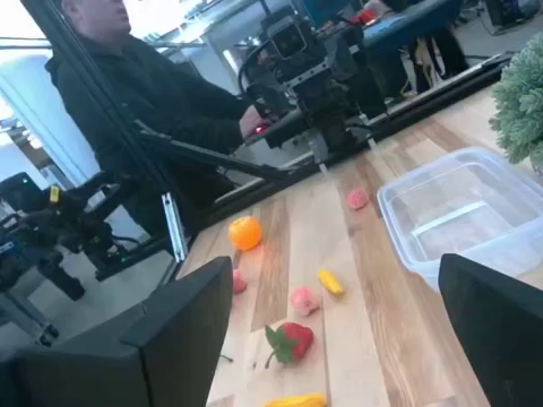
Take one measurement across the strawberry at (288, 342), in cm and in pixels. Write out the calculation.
True size ≈ 3.4 cm
Opposite edges: (288, 322), (289, 362)
Size in the image = √((289 − 288)² + (362 − 322)²) = 40 px
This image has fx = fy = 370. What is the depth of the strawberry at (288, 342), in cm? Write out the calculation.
Depth = focal length × true size ÷ size in the image = 370 × 3.4 ÷ 40 = 31.4 cm
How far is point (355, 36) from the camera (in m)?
0.532
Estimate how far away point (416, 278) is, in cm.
35.0
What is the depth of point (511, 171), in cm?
32.8
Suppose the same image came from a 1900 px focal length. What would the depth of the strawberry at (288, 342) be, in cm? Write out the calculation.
Depth = focal length × true size ÷ size in the image = 1900 × 3.4 ÷ 40 = 161.5 cm
